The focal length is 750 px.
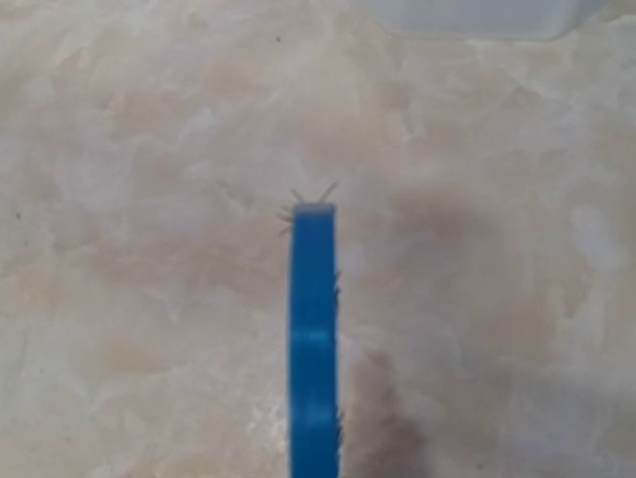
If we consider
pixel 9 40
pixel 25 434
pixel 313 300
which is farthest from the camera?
pixel 9 40

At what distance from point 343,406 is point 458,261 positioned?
0.201 feet

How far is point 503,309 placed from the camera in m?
0.24

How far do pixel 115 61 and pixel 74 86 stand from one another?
0.067ft

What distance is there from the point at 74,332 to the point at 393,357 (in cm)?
10.9

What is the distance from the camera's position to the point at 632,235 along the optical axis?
244 millimetres

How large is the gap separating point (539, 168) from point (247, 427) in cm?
13.4

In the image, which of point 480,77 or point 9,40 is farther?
point 9,40

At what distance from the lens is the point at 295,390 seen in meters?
0.12

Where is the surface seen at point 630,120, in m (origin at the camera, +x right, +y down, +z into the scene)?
(0.115, -0.044, 0.264)

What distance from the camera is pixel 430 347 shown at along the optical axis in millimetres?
234

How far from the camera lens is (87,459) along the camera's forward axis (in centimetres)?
22.9

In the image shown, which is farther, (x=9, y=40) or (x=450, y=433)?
(x=9, y=40)

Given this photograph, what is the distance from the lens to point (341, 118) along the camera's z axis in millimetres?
279

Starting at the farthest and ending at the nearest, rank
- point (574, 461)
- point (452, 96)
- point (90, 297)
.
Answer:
1. point (452, 96)
2. point (90, 297)
3. point (574, 461)

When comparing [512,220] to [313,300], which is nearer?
[313,300]

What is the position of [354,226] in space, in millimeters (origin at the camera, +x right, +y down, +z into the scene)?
(13, -4, 257)

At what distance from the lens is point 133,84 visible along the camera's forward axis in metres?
0.30

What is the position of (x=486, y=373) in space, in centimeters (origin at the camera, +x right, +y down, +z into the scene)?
(5.2, 4.2, 22.8)

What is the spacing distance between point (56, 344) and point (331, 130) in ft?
0.41

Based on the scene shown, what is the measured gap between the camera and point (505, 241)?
248 millimetres

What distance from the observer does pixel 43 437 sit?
0.768ft
